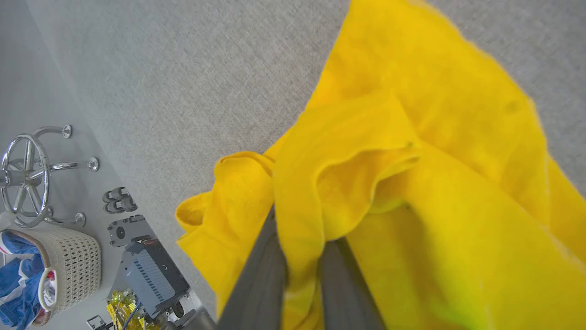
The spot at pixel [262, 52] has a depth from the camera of 0.124 meters.
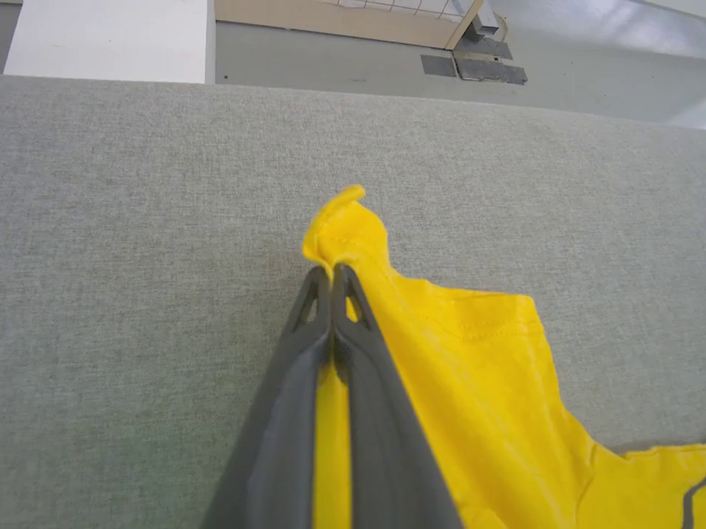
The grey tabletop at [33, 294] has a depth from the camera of 0.115 meters.
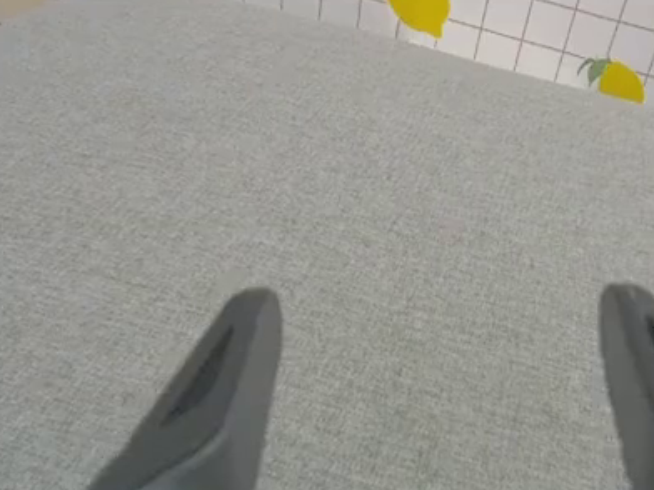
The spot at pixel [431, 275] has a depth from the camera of 0.273 meters.
